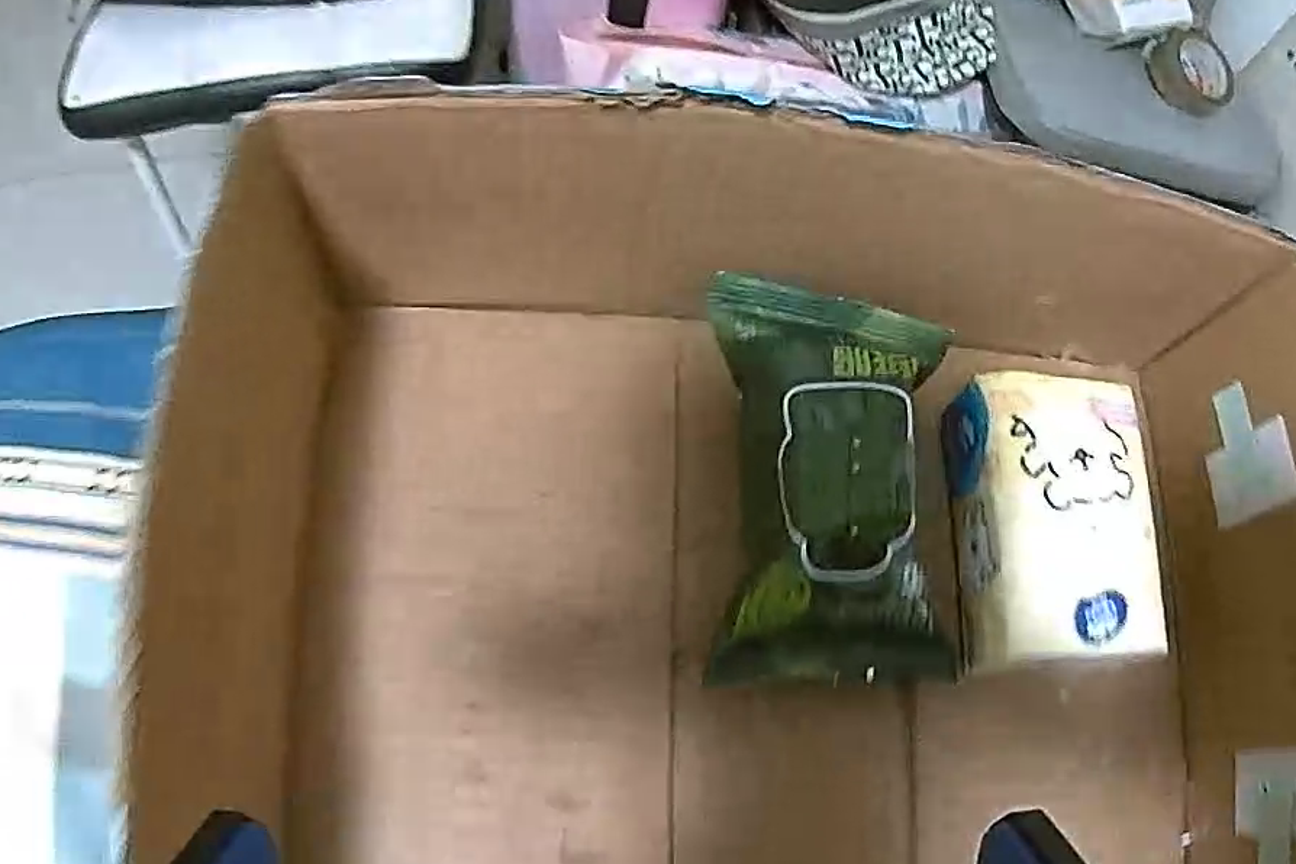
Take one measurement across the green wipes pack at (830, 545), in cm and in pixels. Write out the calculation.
Actual size ≈ 11.9 cm
Edge pixels: (829, 295), (832, 684)
Size in the image = √((832 − 829)² + (684 − 295)²) = 389 px
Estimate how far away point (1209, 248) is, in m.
0.228
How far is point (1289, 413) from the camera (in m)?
0.232
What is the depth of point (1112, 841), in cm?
27.1
